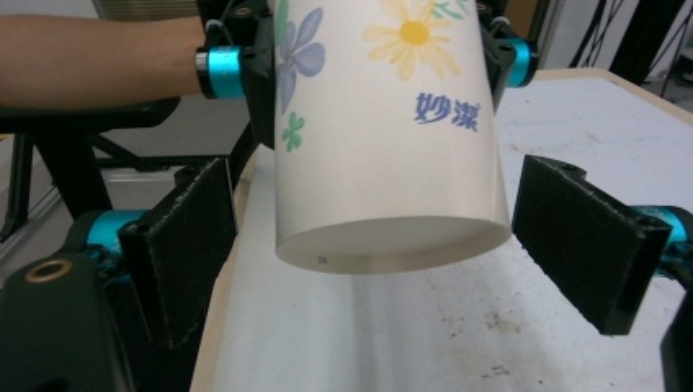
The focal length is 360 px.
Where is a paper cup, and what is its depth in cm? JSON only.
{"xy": [393, 208], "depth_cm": 8.4}
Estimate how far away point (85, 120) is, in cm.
38.0
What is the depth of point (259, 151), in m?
0.398
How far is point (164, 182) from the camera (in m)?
1.363
